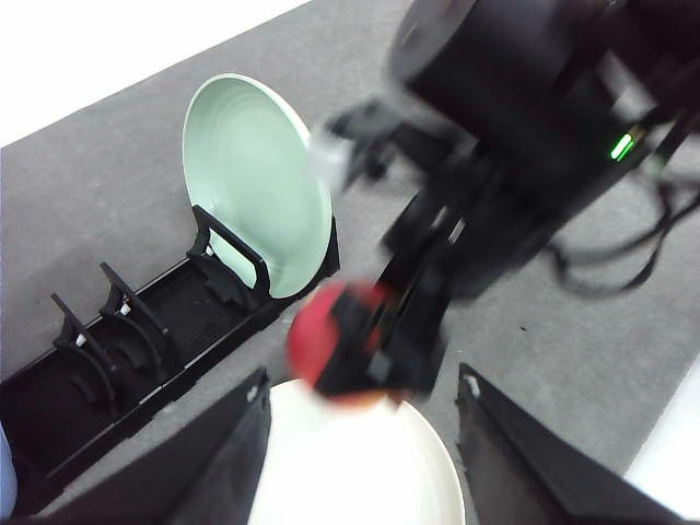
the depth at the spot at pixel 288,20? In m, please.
0.863 m.
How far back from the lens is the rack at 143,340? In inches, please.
About 17.6 in.
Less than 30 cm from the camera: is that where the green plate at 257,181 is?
No.
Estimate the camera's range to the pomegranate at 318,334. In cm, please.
Roughly 27.2 cm.
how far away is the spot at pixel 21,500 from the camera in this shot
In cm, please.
Its depth is about 36.4 cm.
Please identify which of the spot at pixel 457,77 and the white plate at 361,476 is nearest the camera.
The spot at pixel 457,77 sits closer.
